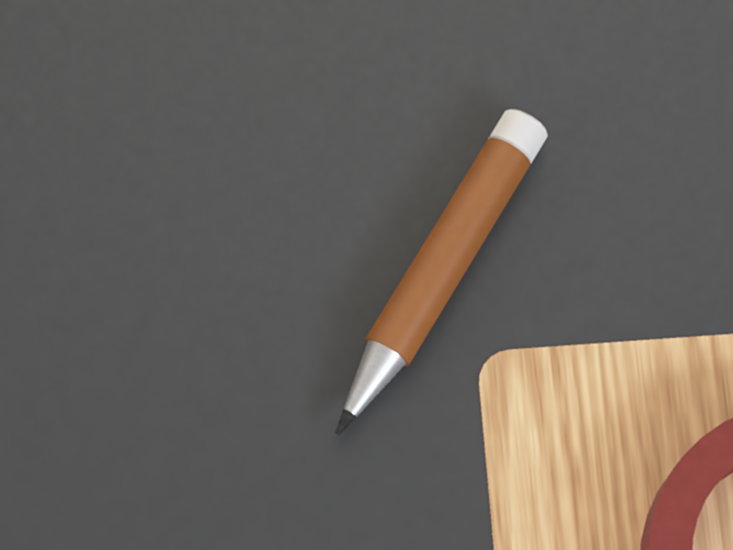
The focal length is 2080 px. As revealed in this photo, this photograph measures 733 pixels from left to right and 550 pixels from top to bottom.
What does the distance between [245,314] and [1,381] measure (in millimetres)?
87

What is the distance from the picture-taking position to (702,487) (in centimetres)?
68.2

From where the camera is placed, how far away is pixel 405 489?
70.6 centimetres

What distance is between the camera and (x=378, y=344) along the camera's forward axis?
704 mm

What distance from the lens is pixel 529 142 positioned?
2.375 ft

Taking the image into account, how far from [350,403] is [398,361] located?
0.022 metres

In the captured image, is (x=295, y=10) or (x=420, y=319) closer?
(x=420, y=319)

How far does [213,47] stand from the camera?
750 mm

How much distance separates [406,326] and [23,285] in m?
0.136

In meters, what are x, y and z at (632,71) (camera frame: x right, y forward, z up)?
(0.096, 0.748, 0.073)

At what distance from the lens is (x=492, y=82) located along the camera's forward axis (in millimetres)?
747

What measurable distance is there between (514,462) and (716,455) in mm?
69

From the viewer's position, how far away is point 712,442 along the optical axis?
0.686m

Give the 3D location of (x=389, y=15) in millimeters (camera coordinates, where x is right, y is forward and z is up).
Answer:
(8, 754, 94)

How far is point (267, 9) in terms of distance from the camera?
75.4cm

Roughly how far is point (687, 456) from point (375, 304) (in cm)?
12.1

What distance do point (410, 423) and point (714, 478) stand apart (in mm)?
105

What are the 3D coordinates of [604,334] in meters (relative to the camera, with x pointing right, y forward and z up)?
(0.083, 0.722, -0.021)

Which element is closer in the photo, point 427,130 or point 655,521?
point 655,521

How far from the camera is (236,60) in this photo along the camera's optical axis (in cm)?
74.9

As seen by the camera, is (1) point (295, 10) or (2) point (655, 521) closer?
(2) point (655, 521)
